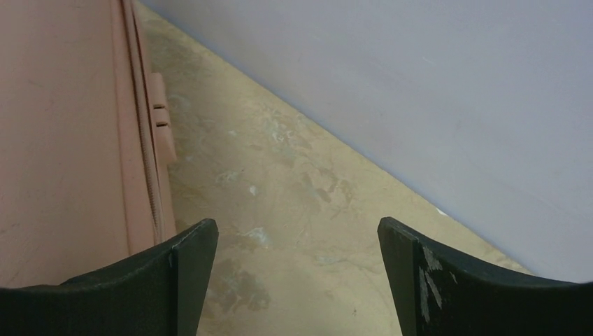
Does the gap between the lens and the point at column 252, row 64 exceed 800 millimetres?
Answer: No.
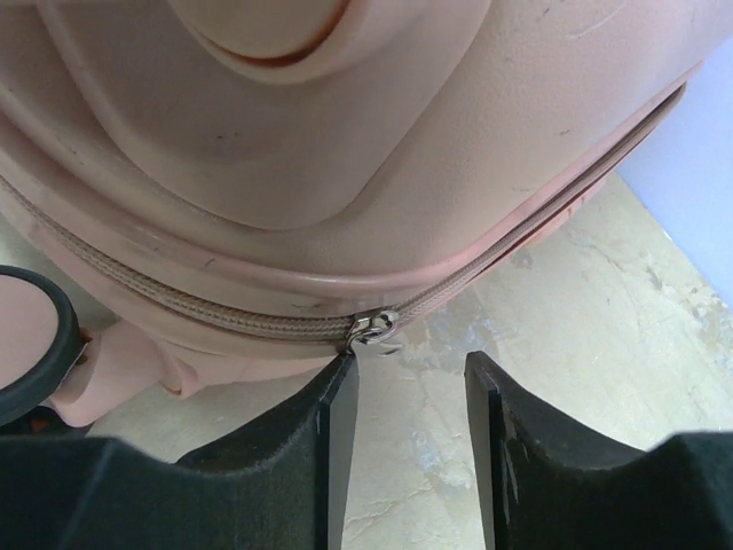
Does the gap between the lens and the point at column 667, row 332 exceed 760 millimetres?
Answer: No.
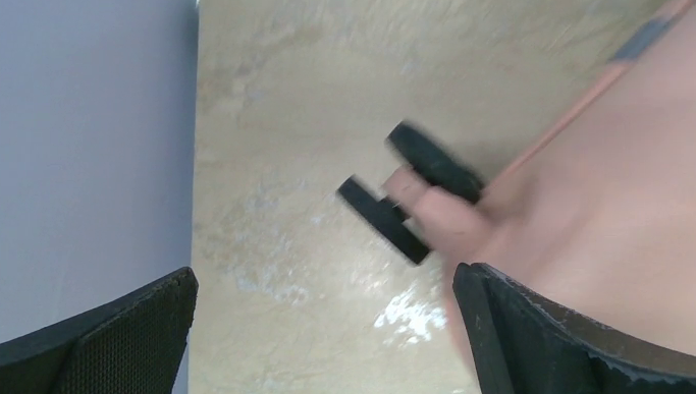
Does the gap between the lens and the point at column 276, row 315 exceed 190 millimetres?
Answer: Yes.
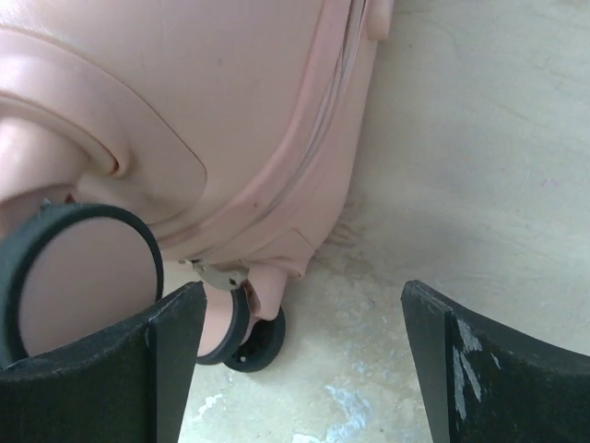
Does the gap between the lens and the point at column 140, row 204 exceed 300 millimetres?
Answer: No.
